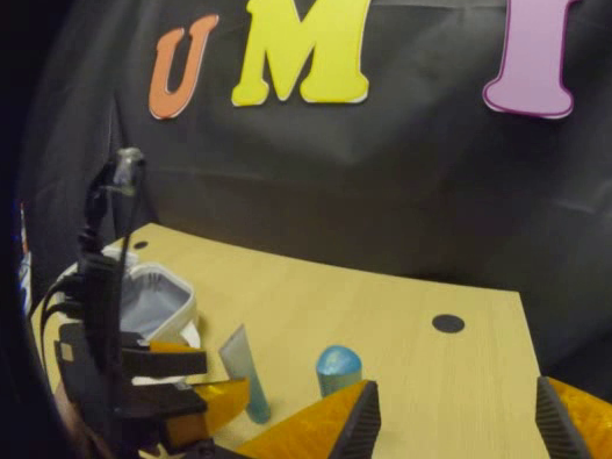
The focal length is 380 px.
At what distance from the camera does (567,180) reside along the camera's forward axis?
58.8 centimetres

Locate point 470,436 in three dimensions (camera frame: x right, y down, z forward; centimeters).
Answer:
(18.0, 28.8, 36.9)

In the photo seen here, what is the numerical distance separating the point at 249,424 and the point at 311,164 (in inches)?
22.62

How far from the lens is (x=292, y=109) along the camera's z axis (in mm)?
780

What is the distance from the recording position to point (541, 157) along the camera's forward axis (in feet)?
1.96

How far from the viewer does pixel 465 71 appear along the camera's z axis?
1.999 ft

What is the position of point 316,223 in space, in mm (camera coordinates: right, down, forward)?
(23, -15, 837)

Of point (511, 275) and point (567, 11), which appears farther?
point (511, 275)

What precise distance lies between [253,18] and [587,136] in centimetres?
77.2

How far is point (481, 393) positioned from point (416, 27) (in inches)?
28.78

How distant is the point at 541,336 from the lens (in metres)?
0.70

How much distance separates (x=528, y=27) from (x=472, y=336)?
65.5 centimetres

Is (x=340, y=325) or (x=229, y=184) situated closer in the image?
(x=340, y=325)

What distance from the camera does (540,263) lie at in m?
0.66

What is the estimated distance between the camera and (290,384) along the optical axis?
49.9 cm

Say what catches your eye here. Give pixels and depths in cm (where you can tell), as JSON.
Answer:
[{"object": "bottle", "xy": [339, 370], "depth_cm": 30.8}, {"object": "suitcase", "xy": [159, 296]}, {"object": "tube", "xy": [243, 367]}]

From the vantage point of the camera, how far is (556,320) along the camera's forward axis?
0.68 metres

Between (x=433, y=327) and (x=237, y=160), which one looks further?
(x=237, y=160)
